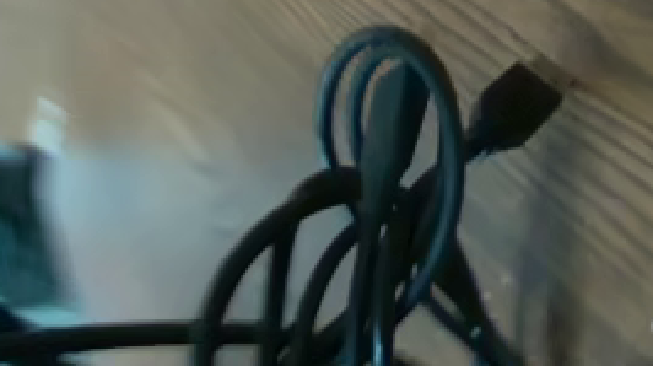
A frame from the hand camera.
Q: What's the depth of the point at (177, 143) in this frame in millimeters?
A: 509 millimetres.
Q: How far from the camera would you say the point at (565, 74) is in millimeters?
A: 214 millimetres.
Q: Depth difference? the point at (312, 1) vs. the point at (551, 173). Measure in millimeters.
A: 134 millimetres.
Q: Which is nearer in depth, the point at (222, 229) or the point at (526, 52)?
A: The point at (526, 52).
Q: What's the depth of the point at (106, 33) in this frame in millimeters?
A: 696 millimetres.
